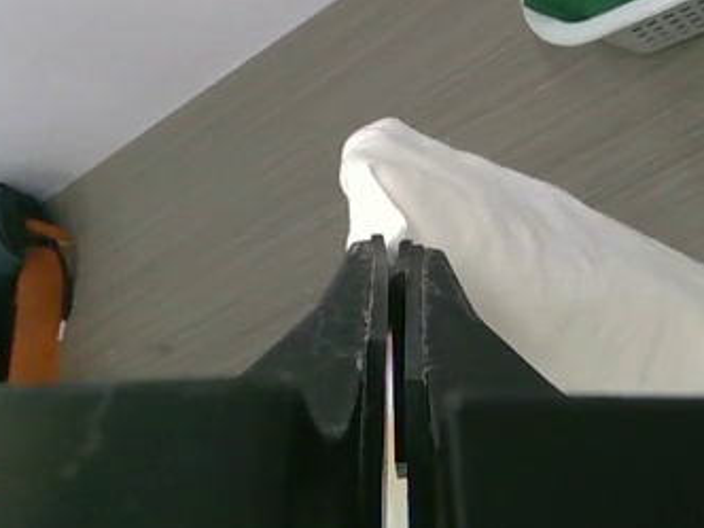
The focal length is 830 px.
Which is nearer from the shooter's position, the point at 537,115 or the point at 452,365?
the point at 452,365

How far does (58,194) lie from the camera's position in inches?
37.44

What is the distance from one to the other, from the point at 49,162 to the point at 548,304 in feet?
2.710

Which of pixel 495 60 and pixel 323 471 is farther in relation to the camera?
pixel 495 60

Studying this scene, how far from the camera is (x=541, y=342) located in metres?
0.175

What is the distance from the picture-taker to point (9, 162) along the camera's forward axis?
89.7 cm

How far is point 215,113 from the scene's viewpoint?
81.2 cm

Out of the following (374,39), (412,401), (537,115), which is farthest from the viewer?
(374,39)

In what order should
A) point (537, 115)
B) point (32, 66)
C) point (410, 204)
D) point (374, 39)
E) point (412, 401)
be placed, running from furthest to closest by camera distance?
1. point (32, 66)
2. point (374, 39)
3. point (537, 115)
4. point (410, 204)
5. point (412, 401)

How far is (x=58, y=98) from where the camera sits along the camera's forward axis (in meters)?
0.818

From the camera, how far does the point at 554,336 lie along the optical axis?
177 mm

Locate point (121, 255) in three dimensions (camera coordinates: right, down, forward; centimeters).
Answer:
(-22.6, -1.0, 84.4)

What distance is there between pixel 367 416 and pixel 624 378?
12.4cm

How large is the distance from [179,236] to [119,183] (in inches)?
5.14

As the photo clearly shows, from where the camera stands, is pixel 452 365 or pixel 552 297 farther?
pixel 552 297

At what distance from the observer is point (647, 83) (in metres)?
0.533

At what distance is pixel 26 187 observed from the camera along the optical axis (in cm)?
94.1

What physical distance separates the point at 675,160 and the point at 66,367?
612mm

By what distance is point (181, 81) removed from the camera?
0.822 m

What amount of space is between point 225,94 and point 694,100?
18.16 inches

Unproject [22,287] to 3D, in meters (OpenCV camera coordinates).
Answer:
(-0.322, 0.021, 0.849)

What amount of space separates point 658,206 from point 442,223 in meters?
0.385

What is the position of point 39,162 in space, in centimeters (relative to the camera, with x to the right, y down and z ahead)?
(-33.2, -11.0, 90.4)
